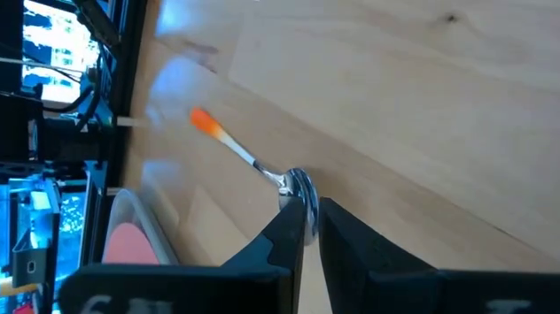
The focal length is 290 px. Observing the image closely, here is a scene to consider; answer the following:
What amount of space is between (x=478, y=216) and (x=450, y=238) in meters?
0.014

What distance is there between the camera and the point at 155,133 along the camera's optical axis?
333 mm

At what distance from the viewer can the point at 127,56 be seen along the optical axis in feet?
1.200

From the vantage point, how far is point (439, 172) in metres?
0.115

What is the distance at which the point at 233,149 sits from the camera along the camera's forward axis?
8.64 inches

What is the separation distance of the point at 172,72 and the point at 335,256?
0.283m

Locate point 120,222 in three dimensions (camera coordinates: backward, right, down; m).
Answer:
(-0.352, -0.196, 0.081)

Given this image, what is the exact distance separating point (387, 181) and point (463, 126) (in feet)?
0.127

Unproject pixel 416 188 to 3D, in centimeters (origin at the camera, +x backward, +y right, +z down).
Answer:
(-12.2, 5.9, 1.4)

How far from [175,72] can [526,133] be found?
29.0 centimetres

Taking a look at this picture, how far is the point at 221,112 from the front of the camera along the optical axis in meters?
0.233

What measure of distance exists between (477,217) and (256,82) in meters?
0.151

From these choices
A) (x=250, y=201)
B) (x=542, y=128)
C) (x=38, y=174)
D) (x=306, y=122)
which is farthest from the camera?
(x=38, y=174)

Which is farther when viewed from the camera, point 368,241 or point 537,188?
point 537,188

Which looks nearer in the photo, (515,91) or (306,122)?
(515,91)

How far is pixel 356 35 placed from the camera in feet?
0.474

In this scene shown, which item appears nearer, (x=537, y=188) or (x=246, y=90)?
(x=537, y=188)

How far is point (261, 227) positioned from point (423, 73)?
134 mm

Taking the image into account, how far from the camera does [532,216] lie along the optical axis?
94mm

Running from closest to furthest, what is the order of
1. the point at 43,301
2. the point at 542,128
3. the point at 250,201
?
the point at 542,128, the point at 250,201, the point at 43,301

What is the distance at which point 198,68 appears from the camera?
26.2 centimetres

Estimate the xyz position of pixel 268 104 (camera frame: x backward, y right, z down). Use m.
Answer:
(-0.191, -0.007, -0.035)

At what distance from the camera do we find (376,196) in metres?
0.136
